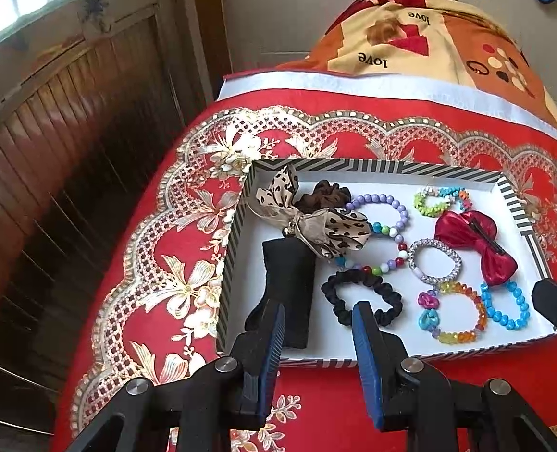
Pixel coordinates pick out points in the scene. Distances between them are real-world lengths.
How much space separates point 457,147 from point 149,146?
1.835 ft

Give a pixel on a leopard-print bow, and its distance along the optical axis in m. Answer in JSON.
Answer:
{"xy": [315, 224], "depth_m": 0.258}

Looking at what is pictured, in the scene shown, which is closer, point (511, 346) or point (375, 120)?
point (511, 346)

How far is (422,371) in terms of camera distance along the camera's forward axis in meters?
0.069

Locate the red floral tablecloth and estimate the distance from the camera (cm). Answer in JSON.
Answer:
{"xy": [167, 234], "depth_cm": 33.4}

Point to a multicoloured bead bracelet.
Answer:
(387, 265)

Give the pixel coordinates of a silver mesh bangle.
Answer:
(434,260)

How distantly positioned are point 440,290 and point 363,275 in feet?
0.267

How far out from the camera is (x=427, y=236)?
295mm

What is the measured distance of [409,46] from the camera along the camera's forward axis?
421 millimetres

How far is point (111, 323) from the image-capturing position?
0.877 ft

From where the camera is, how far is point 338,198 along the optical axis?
30.9 cm

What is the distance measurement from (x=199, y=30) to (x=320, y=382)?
73.6 centimetres

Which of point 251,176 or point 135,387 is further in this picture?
point 251,176

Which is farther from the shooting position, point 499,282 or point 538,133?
point 538,133

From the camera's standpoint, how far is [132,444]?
0.048 meters

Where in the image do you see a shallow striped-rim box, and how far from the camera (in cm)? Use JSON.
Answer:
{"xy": [520, 210], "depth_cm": 26.5}

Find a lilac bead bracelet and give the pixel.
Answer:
[380,210]

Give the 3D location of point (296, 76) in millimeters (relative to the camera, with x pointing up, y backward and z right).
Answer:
(241, -434, 23)

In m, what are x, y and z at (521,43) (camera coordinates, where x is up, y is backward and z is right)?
(0.500, -0.465, 0.606)

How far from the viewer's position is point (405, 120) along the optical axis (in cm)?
38.2

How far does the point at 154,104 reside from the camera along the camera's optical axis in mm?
550

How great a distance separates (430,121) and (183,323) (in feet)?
1.352
